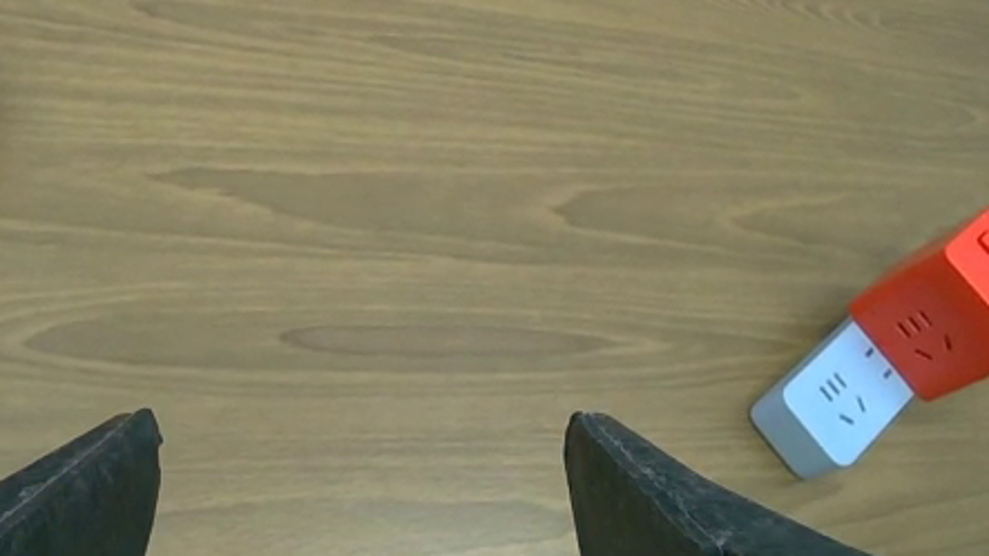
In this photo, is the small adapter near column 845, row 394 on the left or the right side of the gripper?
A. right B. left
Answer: A
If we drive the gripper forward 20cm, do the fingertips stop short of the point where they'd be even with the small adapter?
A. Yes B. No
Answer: B
